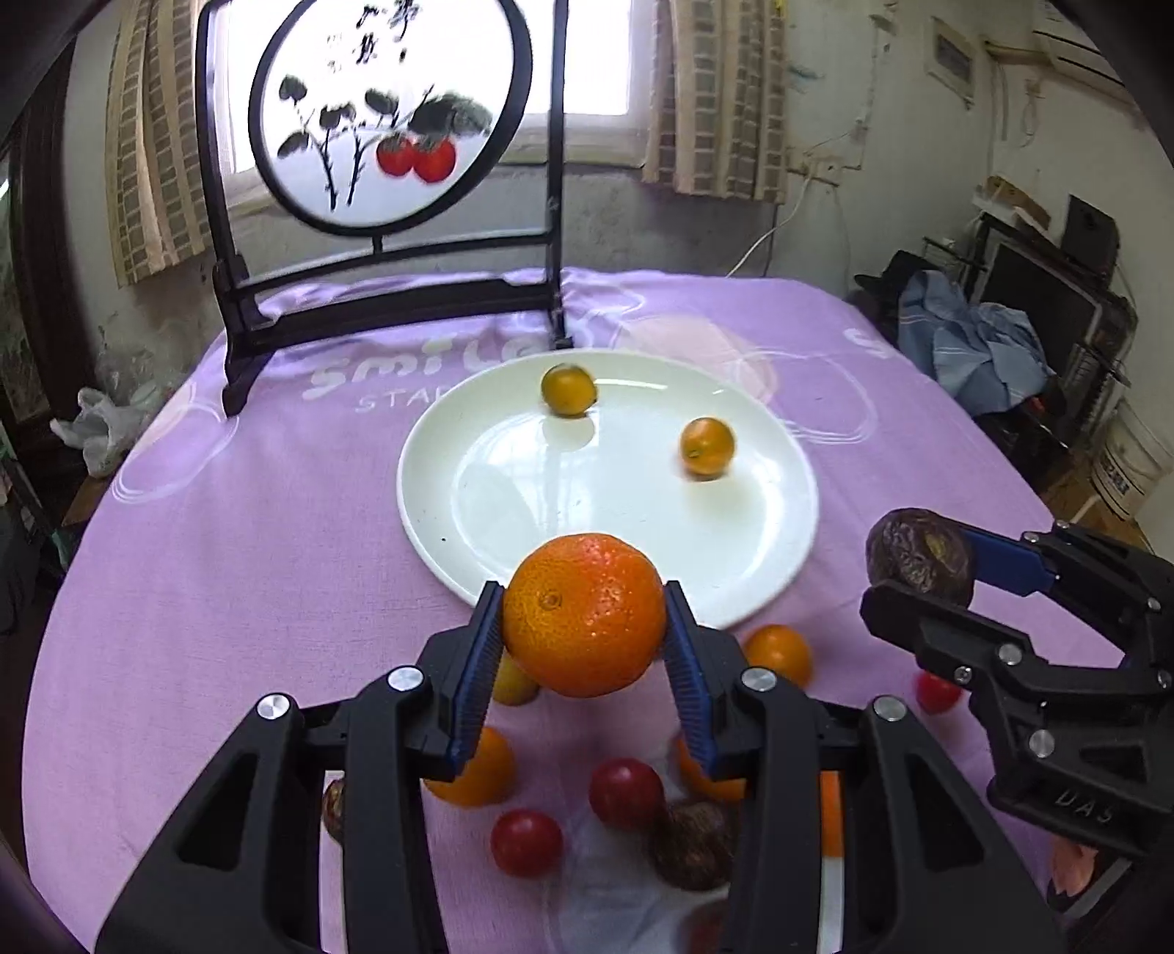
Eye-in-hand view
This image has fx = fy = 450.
If a detector's box slid from the smooth orange fruit at x=585, y=601 onto the dark wrinkled fruit at x=915, y=548 by mistake, did it slide right or left? -> Right
With a barrier placed midway between the dark wrinkled fruit at x=915, y=548 and the smooth orange fruit at x=585, y=601, which side of it in the image, right or left, would the arm reach to grab the smooth orange fruit at x=585, y=601? -> Left
